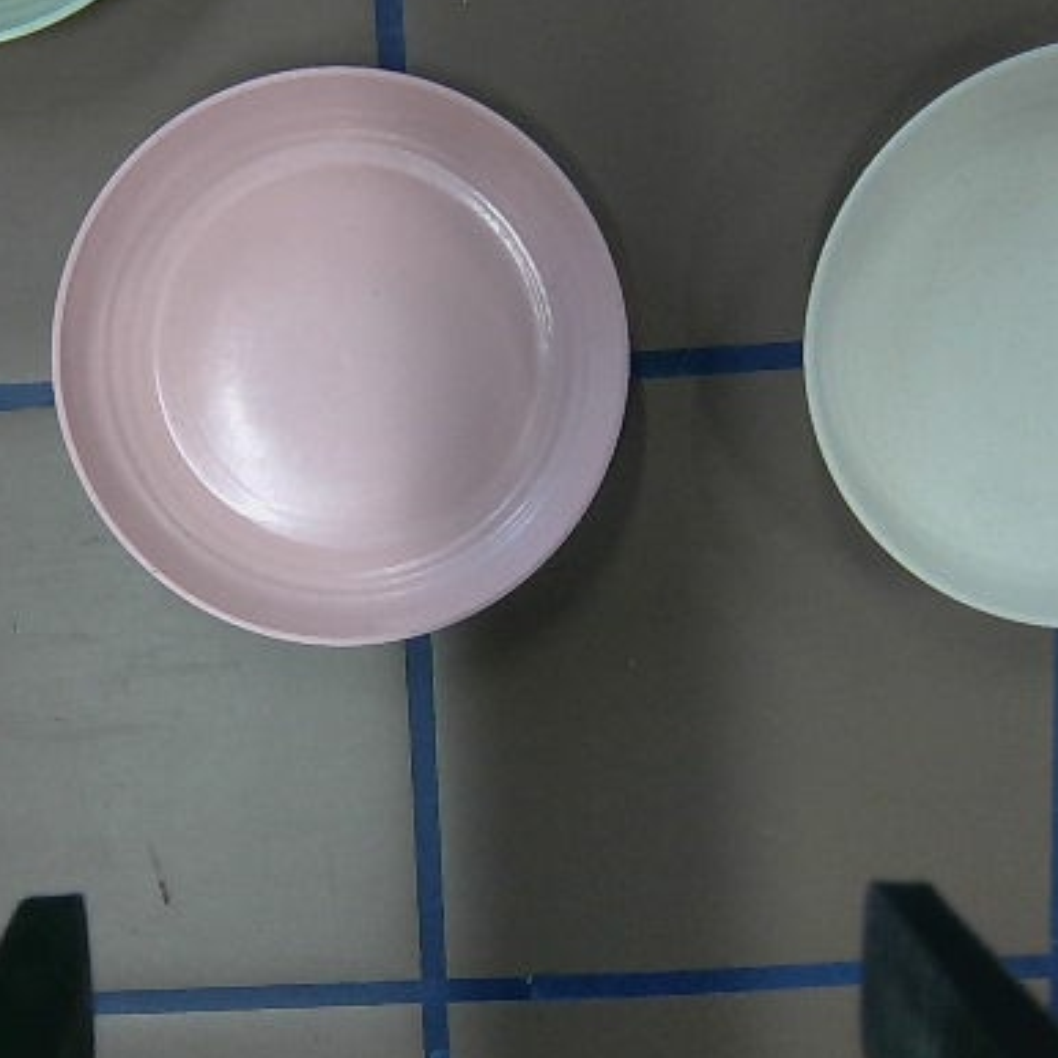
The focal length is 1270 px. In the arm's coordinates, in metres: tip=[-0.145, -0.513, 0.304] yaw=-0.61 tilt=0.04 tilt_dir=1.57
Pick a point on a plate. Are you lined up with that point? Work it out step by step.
Plate: pixel (341, 354)
Spot straight below the gripper: (427, 547)
Gap right in the image ≈ -0.030 m
Gap up in the image ≈ 0.071 m
Image right, in the arm's axes = (cos(yaw), sin(yaw)) = (cos(-0.61), sin(-0.61)) = (0.820, -0.573)
Image up, in the arm's axes = (-sin(yaw), cos(yaw)) = (0.573, 0.820)
Move = gap right * image right + gap up * image up = -0.030 * (0.820, -0.573) + 0.071 * (0.573, 0.820) = (0.016, 0.075) m
Target = tip + move = (-0.145, -0.513) + (0.016, 0.075) = (-0.129, -0.438) m
Length of the move = sqrt(0.016^2 + 0.075^2) = 0.077 m
Lined up (within 0.02 m)? 0.077 >= 0.02, so no
